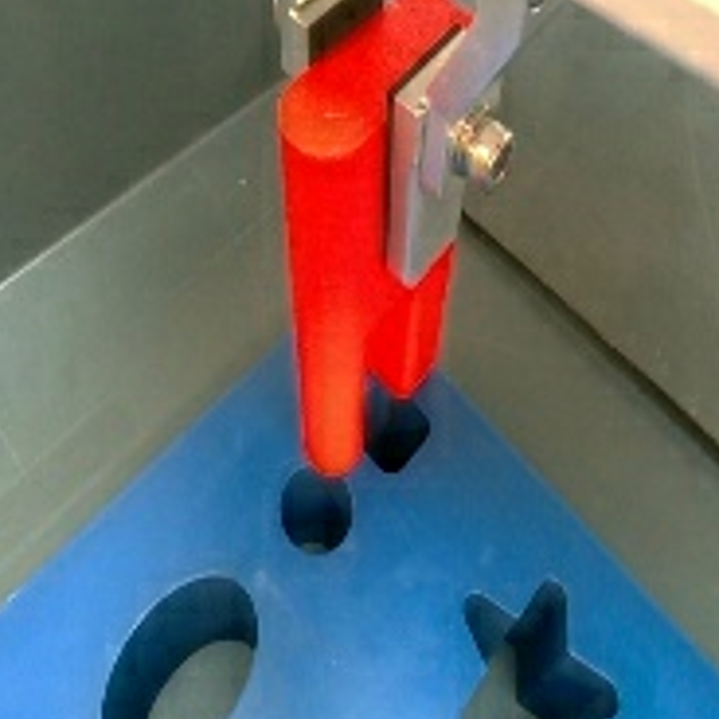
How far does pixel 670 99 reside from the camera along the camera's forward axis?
0.864ft

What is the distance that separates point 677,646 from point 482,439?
0.072 m

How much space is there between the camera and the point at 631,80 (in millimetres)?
270

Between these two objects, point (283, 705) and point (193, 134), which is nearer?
point (283, 705)

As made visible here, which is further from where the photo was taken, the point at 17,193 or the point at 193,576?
the point at 17,193

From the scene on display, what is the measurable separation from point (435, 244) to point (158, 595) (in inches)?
4.25

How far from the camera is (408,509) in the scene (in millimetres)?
193

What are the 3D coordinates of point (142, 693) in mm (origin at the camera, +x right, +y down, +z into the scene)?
(-68, 78, 191)

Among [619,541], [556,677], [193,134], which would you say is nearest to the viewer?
[556,677]

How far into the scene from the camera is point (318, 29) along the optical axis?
124mm

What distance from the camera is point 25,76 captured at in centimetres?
25.2

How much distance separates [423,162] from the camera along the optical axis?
0.122 m

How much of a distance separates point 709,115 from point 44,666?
28.7cm

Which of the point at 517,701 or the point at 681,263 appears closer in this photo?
the point at 517,701

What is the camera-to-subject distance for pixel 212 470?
193 mm

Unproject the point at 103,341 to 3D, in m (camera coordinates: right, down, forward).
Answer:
(-0.114, -0.006, 0.267)

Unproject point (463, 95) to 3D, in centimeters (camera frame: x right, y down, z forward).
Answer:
(1.9, -3.6, 11.0)

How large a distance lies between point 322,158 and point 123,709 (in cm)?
13.6

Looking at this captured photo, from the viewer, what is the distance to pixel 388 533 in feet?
0.621

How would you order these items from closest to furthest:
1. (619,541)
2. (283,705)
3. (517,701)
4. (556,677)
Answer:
1. (283,705)
2. (556,677)
3. (517,701)
4. (619,541)

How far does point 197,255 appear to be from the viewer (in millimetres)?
292

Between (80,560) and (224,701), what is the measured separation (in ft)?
0.207

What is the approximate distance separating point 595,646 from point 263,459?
0.354ft
